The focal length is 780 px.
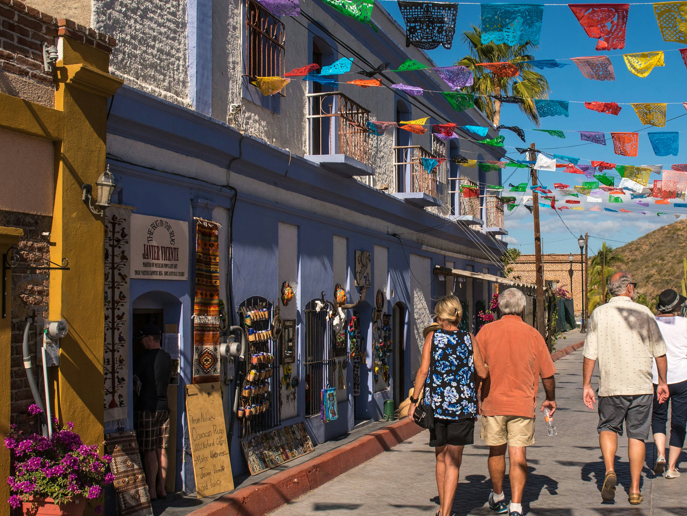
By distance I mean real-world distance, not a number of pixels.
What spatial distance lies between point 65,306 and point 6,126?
4.67 feet

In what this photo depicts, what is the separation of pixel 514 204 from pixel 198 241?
57.4ft

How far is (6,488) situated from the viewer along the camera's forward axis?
5.47 meters

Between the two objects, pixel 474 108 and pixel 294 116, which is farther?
pixel 474 108

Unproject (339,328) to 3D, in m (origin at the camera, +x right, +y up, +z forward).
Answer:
(-0.06, -1.06, 11.86)

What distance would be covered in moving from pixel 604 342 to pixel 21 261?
15.9 feet

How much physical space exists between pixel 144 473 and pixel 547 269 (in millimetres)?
58609

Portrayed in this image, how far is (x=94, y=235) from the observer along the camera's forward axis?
639 cm

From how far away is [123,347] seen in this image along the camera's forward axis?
22.7 ft

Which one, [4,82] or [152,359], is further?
[152,359]

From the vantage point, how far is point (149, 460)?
7114 mm

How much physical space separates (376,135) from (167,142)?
7028 mm

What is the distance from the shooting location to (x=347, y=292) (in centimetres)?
1247

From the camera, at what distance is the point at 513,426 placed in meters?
6.22

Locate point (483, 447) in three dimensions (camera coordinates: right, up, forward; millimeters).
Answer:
(1801, -2440, 10110)

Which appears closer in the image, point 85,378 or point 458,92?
point 85,378

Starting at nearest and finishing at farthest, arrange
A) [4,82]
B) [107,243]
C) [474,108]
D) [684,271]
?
1. [4,82]
2. [107,243]
3. [474,108]
4. [684,271]

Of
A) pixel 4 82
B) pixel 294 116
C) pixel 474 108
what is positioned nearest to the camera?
pixel 4 82

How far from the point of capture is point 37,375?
586cm

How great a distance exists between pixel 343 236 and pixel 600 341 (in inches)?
240

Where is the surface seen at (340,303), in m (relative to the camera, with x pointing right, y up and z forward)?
(-0.05, -0.69, 11.99)

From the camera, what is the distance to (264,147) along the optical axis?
9.55 meters

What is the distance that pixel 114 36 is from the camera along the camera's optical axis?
23.4 feet
